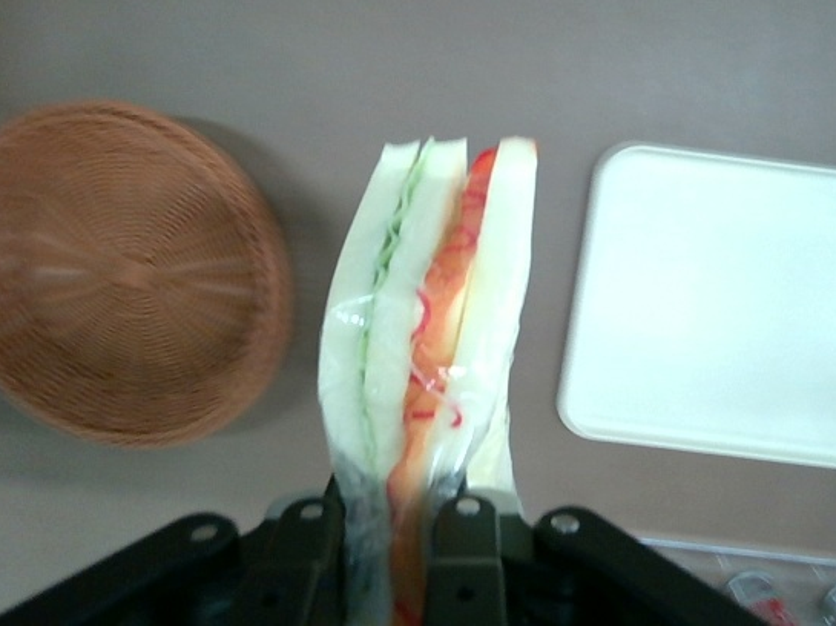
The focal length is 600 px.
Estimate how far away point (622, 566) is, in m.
0.10
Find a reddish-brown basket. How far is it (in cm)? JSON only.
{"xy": [117, 273], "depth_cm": 52.3}
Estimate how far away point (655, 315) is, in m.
0.52
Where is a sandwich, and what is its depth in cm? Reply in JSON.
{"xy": [428, 333], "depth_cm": 13.6}
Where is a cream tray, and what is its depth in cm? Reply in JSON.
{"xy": [767, 306], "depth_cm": 51.5}
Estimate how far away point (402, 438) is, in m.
0.13
